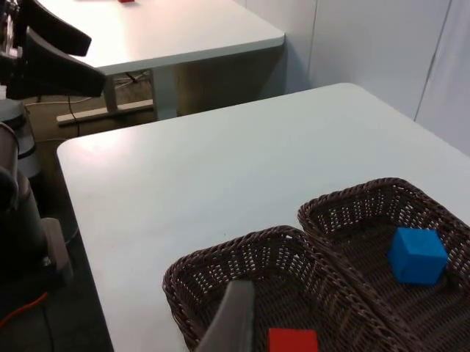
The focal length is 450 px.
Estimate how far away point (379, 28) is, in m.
0.96
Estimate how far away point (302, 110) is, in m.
0.96
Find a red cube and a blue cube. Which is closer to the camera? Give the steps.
Red cube: pixel (293, 341), depth ≈ 45.3 cm
Blue cube: pixel (418, 255), depth ≈ 54.1 cm
Comparison: 45.3 < 54.1
Answer: red cube
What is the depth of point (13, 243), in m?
0.47
